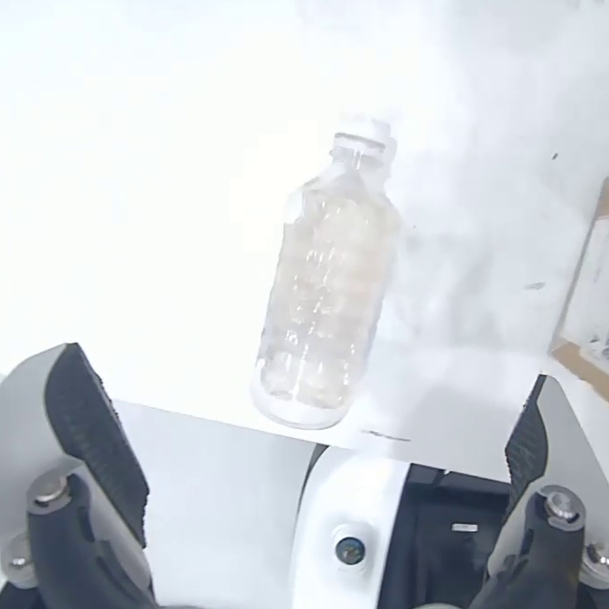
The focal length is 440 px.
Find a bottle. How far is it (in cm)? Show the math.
Pixel: (342, 224)
Edges: (301, 427), (363, 119)
Apparent size = √((363 − 301)² + (427 − 119)²) = 314 px
Real size ≈ 21.4 cm
Depth = focal length × real size ÷ apparent size = 440 × 21.4 ÷ 314 = 30.0 cm
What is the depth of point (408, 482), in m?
0.749
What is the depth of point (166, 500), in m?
1.120
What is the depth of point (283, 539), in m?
1.124
